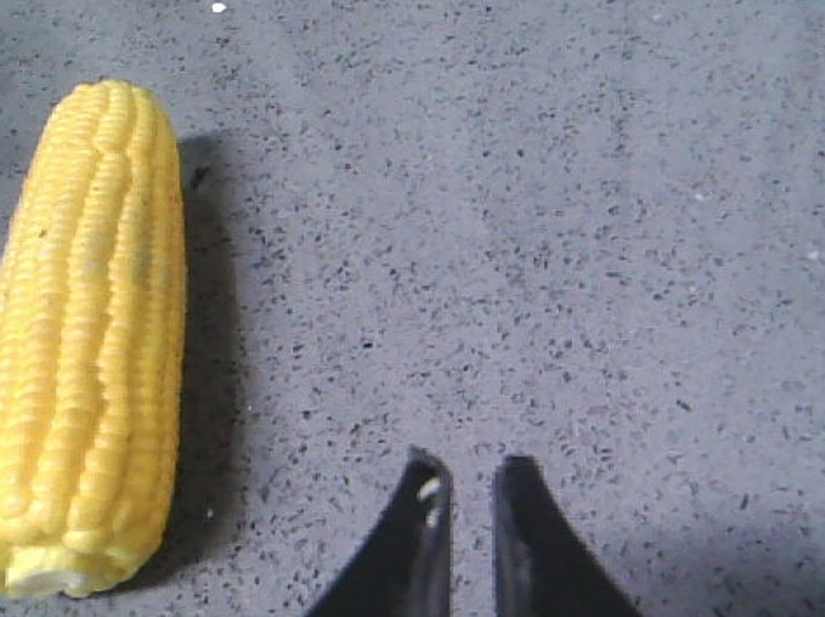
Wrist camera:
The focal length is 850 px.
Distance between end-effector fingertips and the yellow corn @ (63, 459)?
11.0 centimeters
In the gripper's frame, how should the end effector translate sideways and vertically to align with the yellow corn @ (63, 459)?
8.7 centimeters to the left; 2.9 centimeters down
